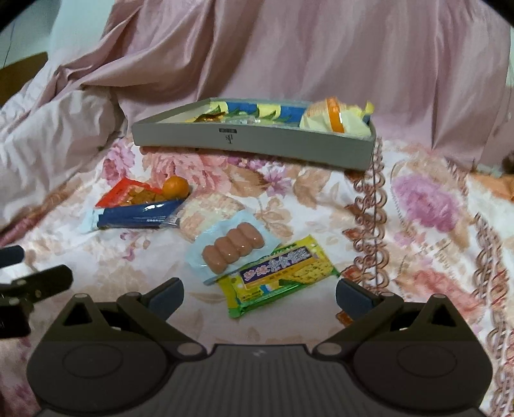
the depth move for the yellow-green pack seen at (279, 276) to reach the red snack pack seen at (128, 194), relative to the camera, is farther
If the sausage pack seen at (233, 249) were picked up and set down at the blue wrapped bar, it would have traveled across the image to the left.
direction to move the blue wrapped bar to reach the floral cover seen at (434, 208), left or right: right
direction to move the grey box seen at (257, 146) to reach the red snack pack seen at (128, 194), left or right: left
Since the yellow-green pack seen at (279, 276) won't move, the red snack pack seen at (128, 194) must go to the right in the image to meet it.
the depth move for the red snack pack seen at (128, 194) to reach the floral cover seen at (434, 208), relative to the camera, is closer
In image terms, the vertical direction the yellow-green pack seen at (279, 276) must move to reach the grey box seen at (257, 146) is up.
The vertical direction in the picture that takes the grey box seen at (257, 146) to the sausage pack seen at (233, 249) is down.
